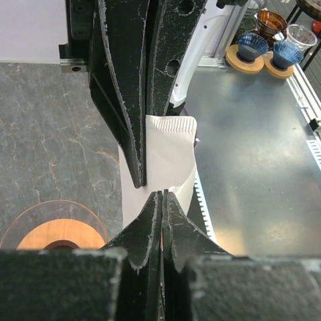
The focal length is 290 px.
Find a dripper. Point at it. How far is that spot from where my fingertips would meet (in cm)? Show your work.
Where the fingertips would meet: at (162, 197), depth: about 14.9 cm
Dripper: at (53, 230), depth: about 39.5 cm
Ahead = object depth - fingertip depth = 39.5 - 14.9 = 24.6 cm
Right of the fingertips: about -15.3 cm
Down from the fingertips: about 7.6 cm
Total distance = sqrt(ahead^2 + right^2 + down^2) = sqrt(24.6^2 + (-15.3)^2 + 7.6^2) = 30.0 cm
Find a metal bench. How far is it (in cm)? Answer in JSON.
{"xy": [259, 154], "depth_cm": 73.0}
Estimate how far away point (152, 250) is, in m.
0.077
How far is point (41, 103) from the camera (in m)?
0.675
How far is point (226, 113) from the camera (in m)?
0.779
